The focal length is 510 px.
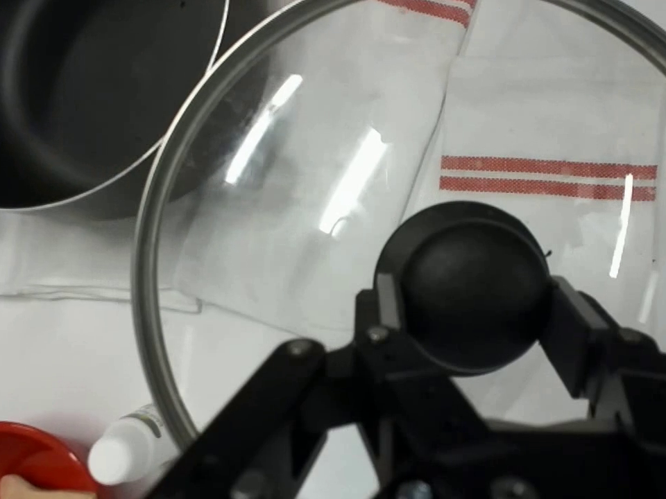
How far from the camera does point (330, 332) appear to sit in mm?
368

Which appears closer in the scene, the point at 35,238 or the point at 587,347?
the point at 587,347

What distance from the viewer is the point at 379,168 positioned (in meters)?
0.364

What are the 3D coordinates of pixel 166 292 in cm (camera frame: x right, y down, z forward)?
(-12.3, 3.2, 39.0)

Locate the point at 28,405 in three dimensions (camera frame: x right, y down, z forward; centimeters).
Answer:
(-23.2, 12.0, 41.1)

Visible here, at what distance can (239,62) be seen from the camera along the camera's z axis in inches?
8.34

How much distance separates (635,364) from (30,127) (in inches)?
17.59

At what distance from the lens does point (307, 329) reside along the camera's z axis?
37.1 cm

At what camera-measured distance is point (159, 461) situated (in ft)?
1.144

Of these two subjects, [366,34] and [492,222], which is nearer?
[492,222]

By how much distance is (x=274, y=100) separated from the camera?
382 millimetres

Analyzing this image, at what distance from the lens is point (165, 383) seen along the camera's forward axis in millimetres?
214

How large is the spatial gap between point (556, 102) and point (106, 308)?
0.361 m

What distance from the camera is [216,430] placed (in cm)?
9.4

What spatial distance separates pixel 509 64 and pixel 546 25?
0.122 feet

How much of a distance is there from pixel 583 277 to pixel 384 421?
280 mm

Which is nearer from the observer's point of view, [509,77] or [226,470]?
[226,470]

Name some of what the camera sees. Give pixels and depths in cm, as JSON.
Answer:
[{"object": "pot", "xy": [83, 91], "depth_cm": 41.5}]
